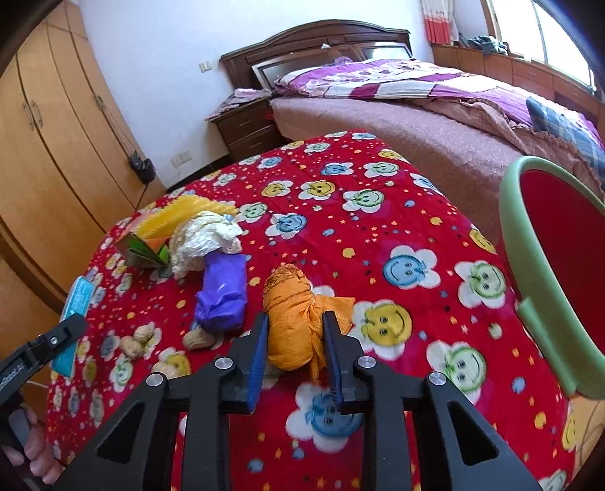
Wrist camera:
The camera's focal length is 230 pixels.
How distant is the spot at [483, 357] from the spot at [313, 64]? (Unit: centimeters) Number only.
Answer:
218.8
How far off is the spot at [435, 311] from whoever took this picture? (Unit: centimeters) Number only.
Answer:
11.5
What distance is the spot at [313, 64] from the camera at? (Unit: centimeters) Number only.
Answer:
147.2
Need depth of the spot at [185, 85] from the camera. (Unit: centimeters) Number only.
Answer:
131.5
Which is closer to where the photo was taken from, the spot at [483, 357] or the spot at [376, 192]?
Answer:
spot at [483, 357]
